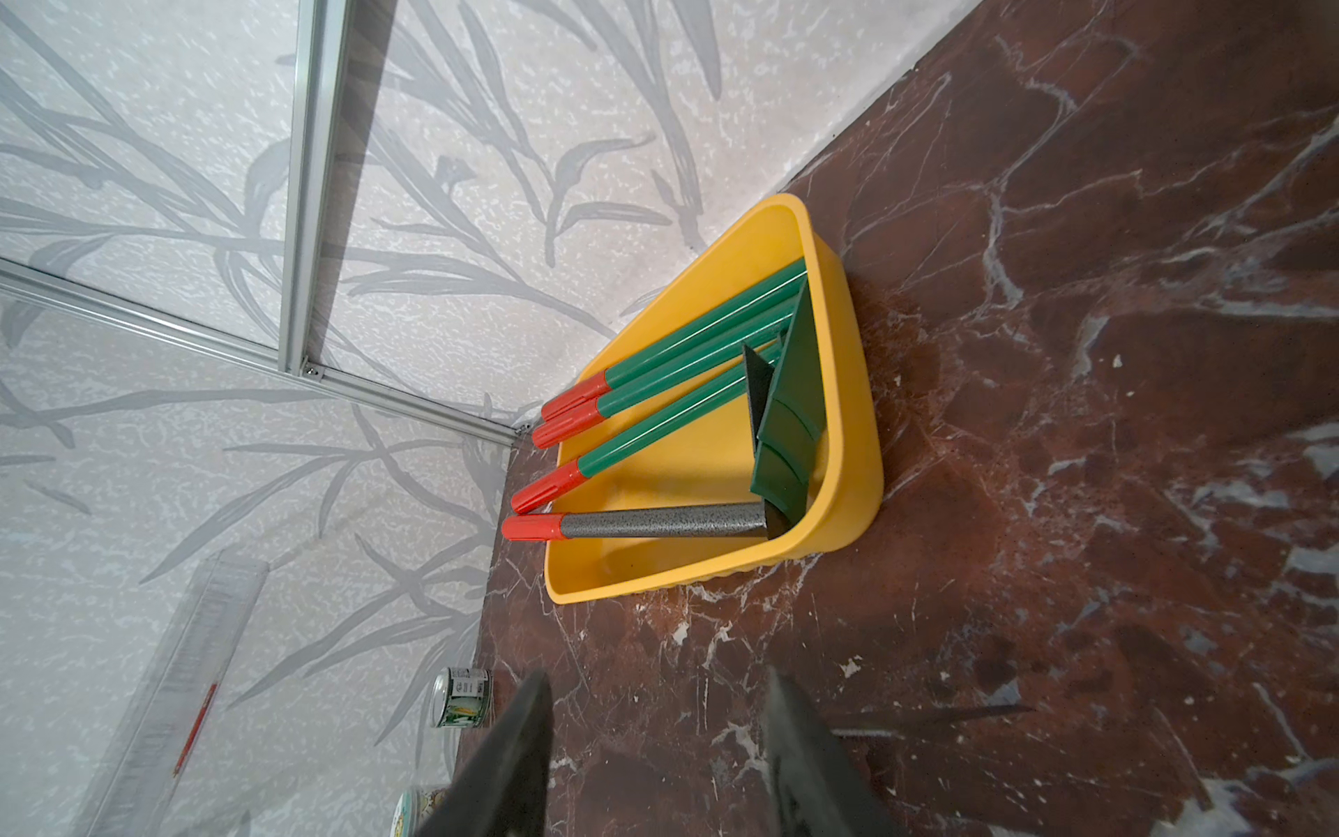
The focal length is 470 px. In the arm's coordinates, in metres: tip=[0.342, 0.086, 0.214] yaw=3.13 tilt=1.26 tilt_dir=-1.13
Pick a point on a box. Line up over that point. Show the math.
Box: pixel (653, 580)
Going straight down, the gripper lands at: (1059, 718)
Error right in the image: about -0.186 m
Error up in the image: about 0.080 m
Image right, in the arm's axes = (cos(yaw), sin(yaw)) = (cos(3.13), sin(3.13)) = (-1.000, 0.012)
Image up, in the arm's axes = (-sin(yaw), cos(yaw)) = (-0.012, -1.000)
Move = error right * image right + error up * image up = -0.186 * (-1.000, 0.012) + 0.080 * (-0.012, -1.000) = (0.185, -0.082) m
Target = tip + move = (0.342, 0.086) + (0.185, -0.082) = (0.527, 0.004) m
Length of the move = sqrt(0.185^2 + (-0.082)^2) = 0.202 m
Lined up to begin with (within 0.02 m)? 0.202 >= 0.02, so no
